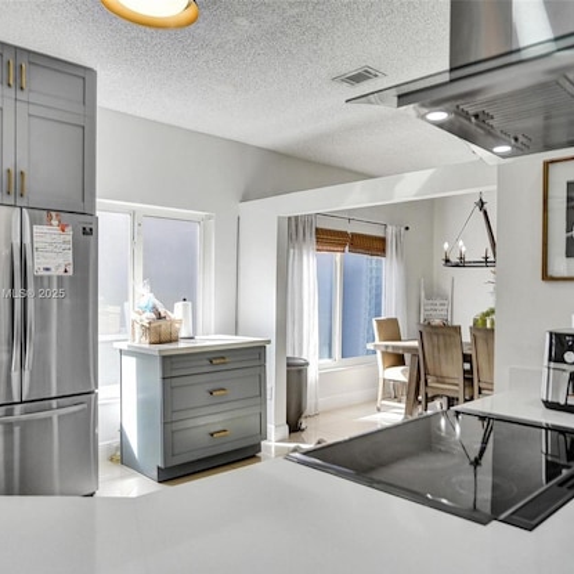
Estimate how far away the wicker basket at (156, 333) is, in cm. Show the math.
Endpoints: (131, 332), (180, 330)
True size: about 32.7 cm
Size in pixels = sqrt((180 - 131)^2 + (332 - 330)^2) = 49 px
Focal length: about 530 px
Distance from the camera = focal length * true size / size in pixels = 530 * 32.7 / 49 = 353.7 cm
